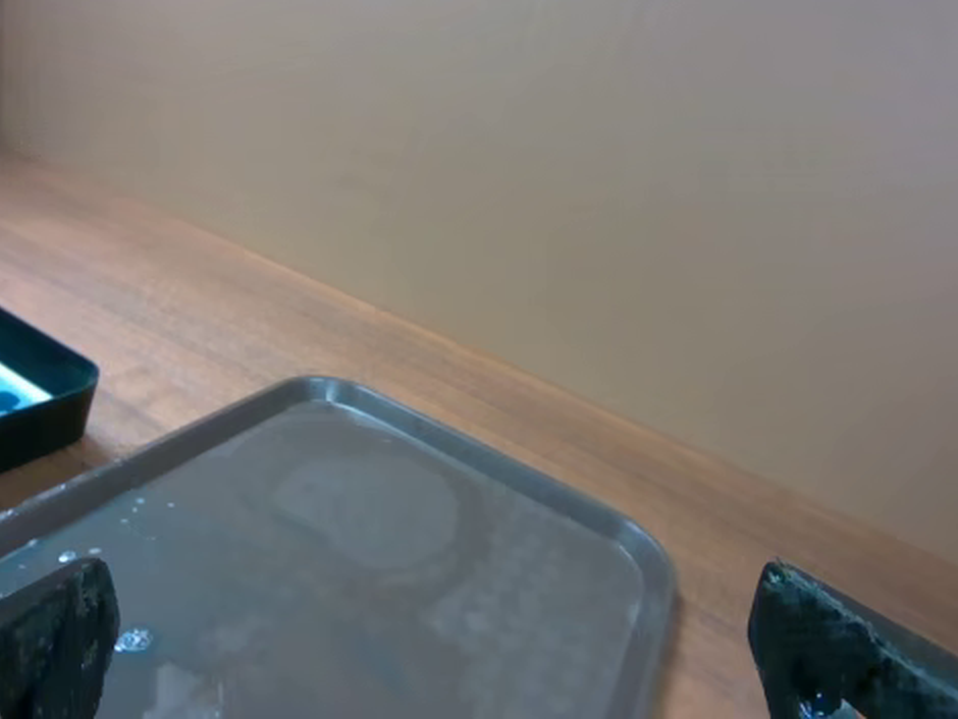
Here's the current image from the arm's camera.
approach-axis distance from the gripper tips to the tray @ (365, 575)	20.3 centimeters
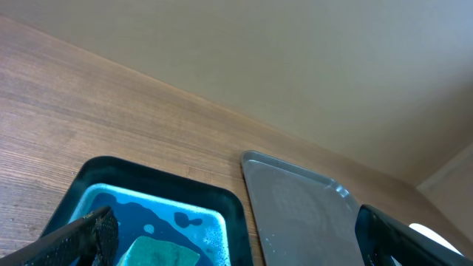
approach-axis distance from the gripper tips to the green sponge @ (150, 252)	7.5 centimeters
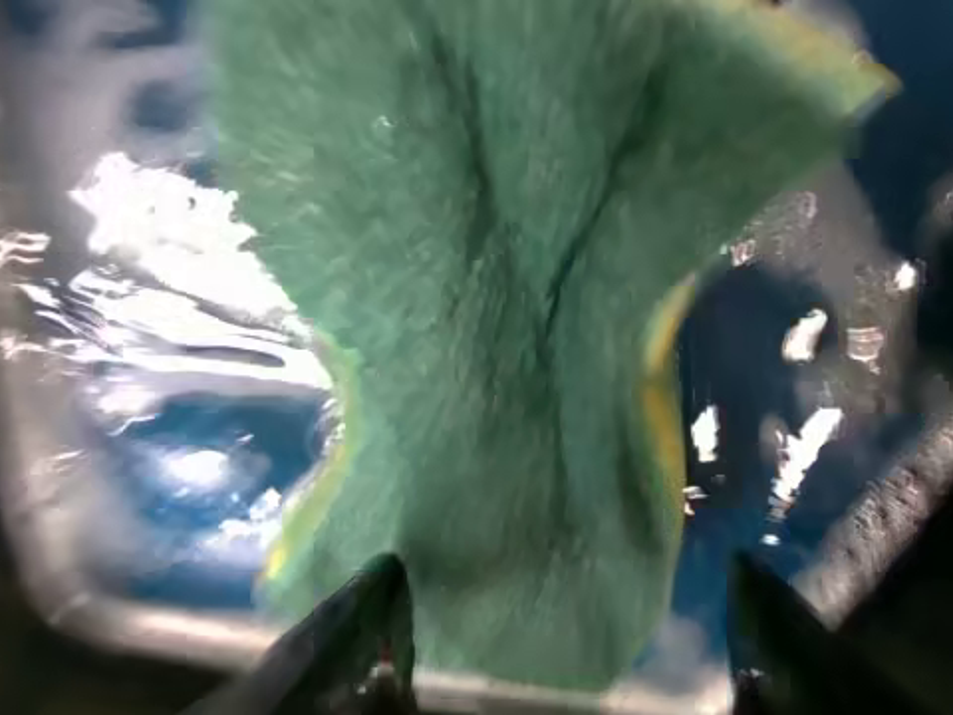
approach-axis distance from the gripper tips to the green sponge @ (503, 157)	0.9 centimeters
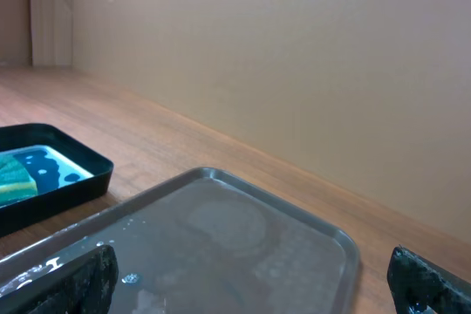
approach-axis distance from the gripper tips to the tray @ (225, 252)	20.2 centimeters
